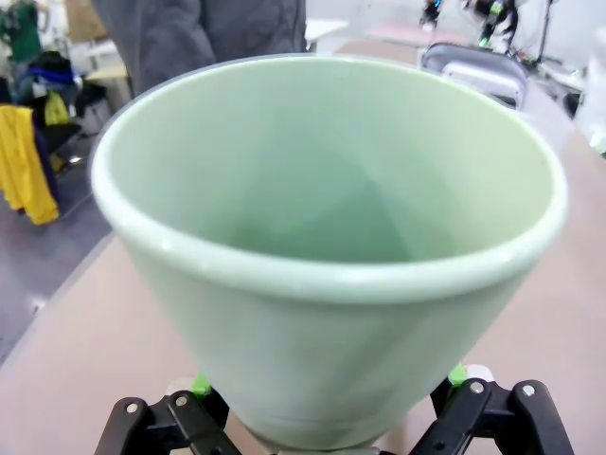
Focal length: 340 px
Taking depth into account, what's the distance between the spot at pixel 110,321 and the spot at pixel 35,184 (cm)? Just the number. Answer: 166.6
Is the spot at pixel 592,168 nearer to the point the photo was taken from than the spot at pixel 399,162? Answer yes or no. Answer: no
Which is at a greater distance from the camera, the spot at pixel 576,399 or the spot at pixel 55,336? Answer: spot at pixel 55,336
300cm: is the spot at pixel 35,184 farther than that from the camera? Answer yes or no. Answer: no
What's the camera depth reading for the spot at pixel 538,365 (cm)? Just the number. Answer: 17.9
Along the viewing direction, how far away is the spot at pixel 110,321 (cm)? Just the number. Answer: 20.4
